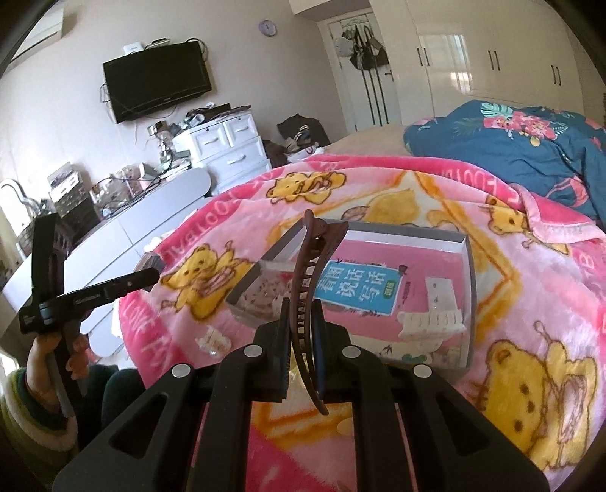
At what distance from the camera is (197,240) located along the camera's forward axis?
1.807 feet

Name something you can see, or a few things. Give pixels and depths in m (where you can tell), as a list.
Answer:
- grey open box [470,265]: 0.258 m
- blue booklet [354,288]: 0.316 m
- long brown hair clip [308,299]: 0.103 m
- blue floral duvet [530,151]

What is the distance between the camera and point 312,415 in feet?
0.620

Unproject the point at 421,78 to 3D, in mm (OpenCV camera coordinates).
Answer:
(1271, -1794, 1713)

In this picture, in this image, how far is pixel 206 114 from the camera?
4.303 feet

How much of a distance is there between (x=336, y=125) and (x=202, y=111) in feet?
7.222

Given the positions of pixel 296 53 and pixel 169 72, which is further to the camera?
pixel 296 53

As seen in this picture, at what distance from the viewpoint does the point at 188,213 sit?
1.229 metres

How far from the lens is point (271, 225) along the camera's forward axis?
527 mm

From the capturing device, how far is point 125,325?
14.05 inches

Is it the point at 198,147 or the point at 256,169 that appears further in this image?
the point at 256,169

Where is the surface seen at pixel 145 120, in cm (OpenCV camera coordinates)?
(-105.0, -86.7, 112.3)

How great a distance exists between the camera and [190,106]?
136.6cm

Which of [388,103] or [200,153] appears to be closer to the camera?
[200,153]

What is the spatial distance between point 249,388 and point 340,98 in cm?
371.5

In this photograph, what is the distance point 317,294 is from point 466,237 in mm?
251

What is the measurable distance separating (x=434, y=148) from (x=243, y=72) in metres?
1.934

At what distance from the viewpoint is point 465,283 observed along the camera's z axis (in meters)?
0.261
